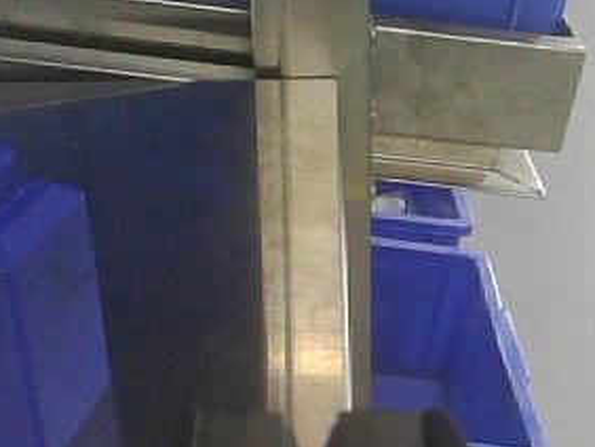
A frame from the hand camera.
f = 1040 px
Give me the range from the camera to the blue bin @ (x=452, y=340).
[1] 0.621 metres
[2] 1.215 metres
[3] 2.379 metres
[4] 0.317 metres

[2] 1.215 metres

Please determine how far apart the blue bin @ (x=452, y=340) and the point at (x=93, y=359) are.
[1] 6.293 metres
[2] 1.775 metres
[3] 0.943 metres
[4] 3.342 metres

[3] 0.943 metres

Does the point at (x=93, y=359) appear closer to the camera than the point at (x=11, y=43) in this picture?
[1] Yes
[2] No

[1] Yes

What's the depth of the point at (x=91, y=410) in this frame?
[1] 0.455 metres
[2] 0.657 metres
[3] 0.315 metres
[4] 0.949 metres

[3] 0.315 metres

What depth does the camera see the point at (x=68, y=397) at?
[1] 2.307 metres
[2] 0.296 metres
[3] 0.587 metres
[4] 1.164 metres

[2] 0.296 metres

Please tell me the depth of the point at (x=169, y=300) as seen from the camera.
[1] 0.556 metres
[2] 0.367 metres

[2] 0.367 metres

